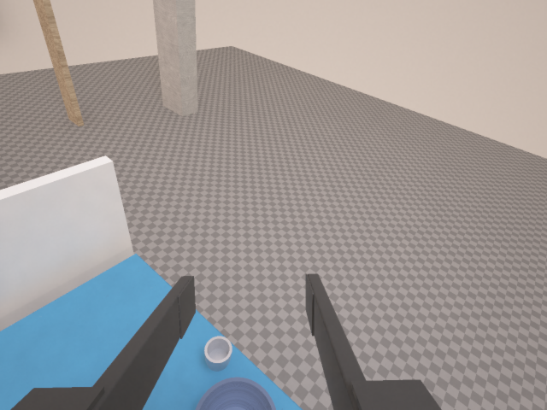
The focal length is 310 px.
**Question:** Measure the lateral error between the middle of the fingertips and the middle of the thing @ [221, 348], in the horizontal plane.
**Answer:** roughly 11.4 centimeters

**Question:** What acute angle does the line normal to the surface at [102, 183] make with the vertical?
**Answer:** roughly 90 degrees

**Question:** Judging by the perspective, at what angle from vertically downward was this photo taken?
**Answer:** roughly 51 degrees

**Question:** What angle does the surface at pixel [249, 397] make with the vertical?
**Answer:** roughly 38 degrees

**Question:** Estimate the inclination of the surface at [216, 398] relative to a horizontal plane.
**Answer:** roughly 55 degrees

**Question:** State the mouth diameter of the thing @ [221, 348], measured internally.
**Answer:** roughly 2.9 centimeters

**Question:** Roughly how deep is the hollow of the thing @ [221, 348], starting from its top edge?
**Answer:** roughly 2.5 centimeters

